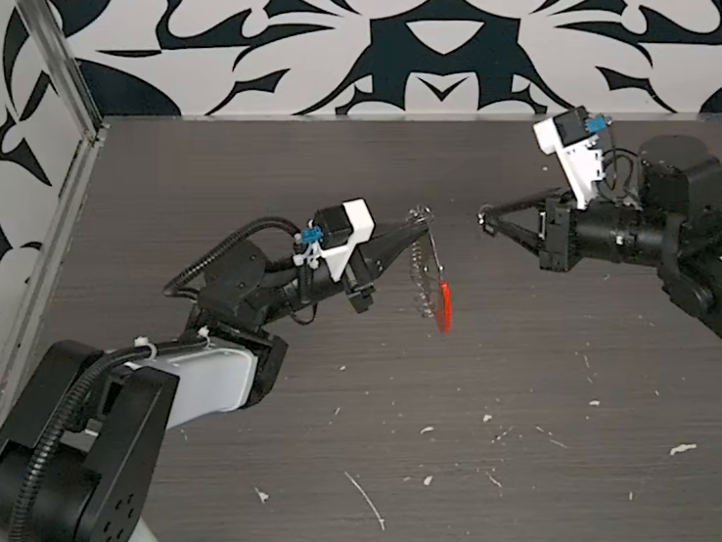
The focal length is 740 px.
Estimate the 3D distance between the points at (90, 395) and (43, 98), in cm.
77.9
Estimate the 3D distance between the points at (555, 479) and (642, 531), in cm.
10.7
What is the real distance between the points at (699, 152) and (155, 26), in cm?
85.9
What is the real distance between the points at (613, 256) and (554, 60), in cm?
59.3
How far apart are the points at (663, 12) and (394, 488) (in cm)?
79.9
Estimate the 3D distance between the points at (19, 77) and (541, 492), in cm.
91.0
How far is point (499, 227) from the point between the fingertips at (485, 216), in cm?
2.0
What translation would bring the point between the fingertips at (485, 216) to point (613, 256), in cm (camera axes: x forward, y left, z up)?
-7.9, -11.0, -3.5
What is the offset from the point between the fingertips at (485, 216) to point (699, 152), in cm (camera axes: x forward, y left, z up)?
-14.7, -16.2, 5.8
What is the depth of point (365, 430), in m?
0.911
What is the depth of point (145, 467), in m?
0.499
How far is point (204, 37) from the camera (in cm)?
115.7
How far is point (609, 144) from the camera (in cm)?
68.3
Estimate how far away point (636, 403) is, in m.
0.928
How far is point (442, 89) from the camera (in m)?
1.252
